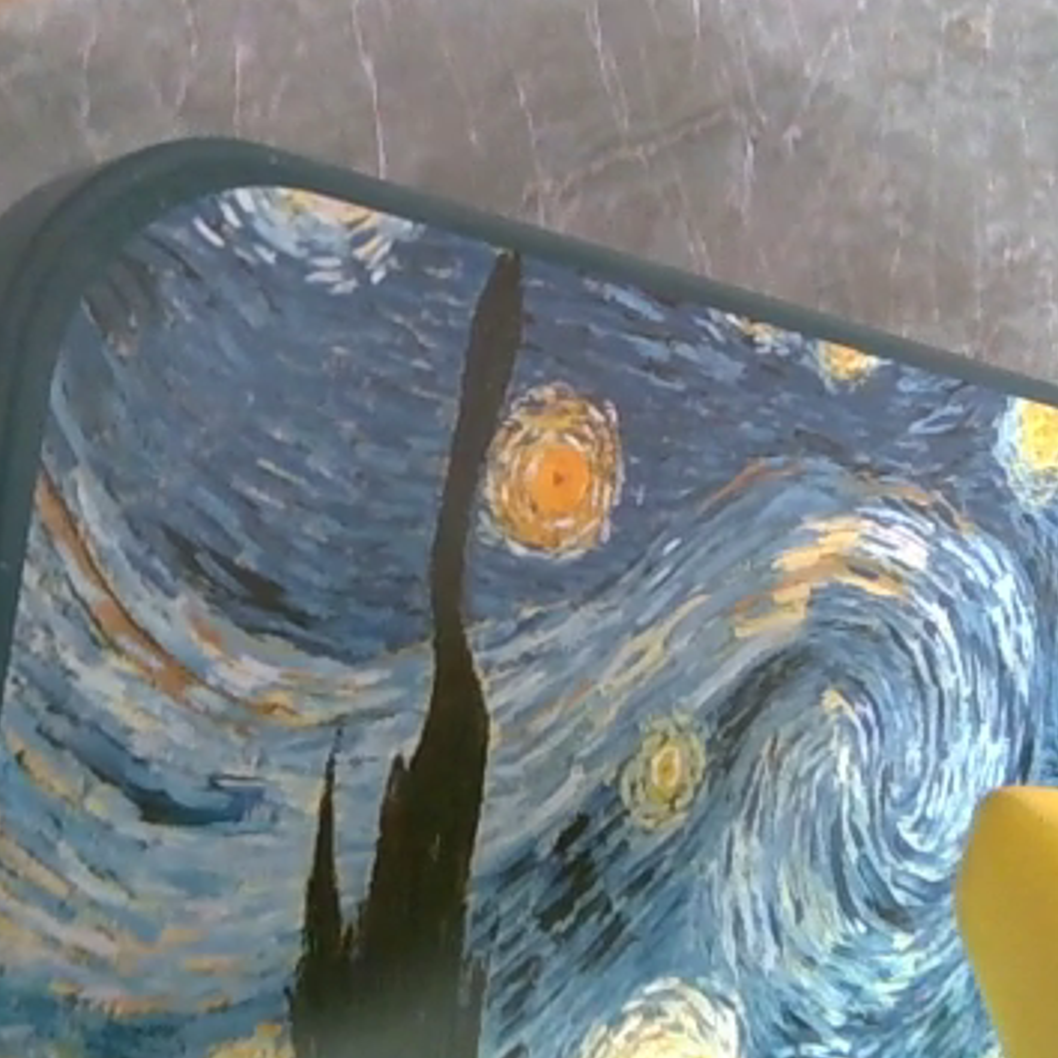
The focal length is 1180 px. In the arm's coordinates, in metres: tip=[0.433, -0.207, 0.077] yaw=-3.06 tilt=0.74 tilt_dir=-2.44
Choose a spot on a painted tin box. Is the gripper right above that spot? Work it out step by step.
Painted tin box: pixel (398, 656)
Spot straight below the gripper: (376, 841)
Error right in the image ≈ -0.001 m
Error up in the image ≈ 0.016 m
Image right, in the arm's axes = (cos(yaw), sin(yaw)) = (cos(-3.06), sin(-3.06)) = (-0.997, -0.082)
Image up, in the arm's axes = (-sin(yaw), cos(yaw)) = (0.082, -0.997)
Move = error right * image right + error up * image up = -0.001 * (-0.997, -0.082) + 0.016 * (0.082, -0.997) = (0.002, -0.016) m
Goal = tip + move = (0.433, -0.207) + (0.002, -0.016) = (0.435, -0.223) m
Distance to move = sqrt(0.002^2 + (-0.016)^2) = 0.016 m
Lined up (within 0.02 m)? 0.016 < 0.02, so yes
